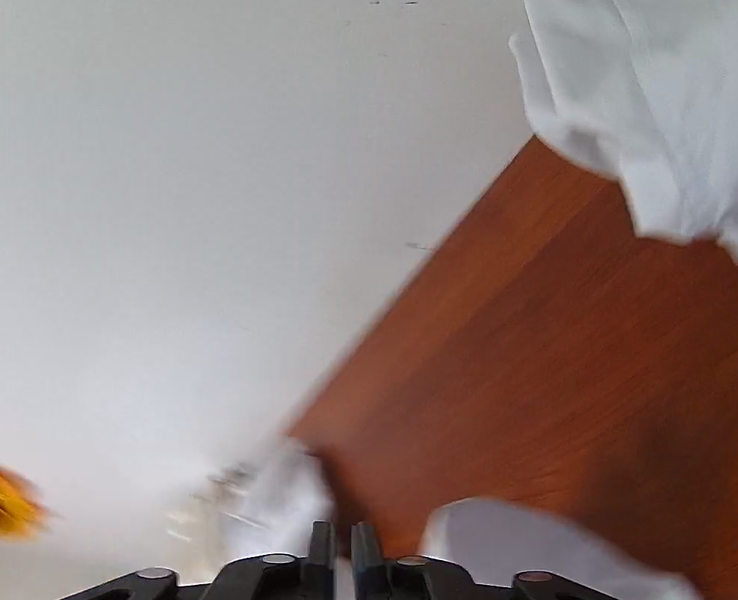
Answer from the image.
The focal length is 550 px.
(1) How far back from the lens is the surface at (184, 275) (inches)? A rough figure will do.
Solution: Around 22 inches.
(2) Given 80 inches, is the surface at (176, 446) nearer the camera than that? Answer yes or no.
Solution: Yes.
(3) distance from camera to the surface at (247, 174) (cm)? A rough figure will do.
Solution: Roughly 45 centimeters from the viewpoint.
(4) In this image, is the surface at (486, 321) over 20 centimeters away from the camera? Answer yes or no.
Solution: Yes.
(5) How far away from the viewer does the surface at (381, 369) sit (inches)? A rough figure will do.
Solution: The depth is 22 inches.
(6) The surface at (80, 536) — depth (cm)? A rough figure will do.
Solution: Its depth is about 139 centimeters.
